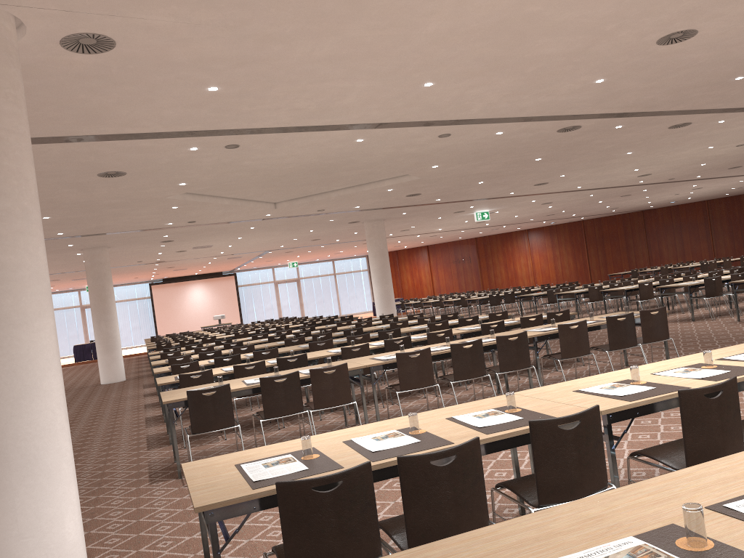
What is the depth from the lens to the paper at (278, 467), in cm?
341.5
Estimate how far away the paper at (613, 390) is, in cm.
420.7
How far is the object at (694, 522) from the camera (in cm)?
187.7
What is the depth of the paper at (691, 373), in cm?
440.6
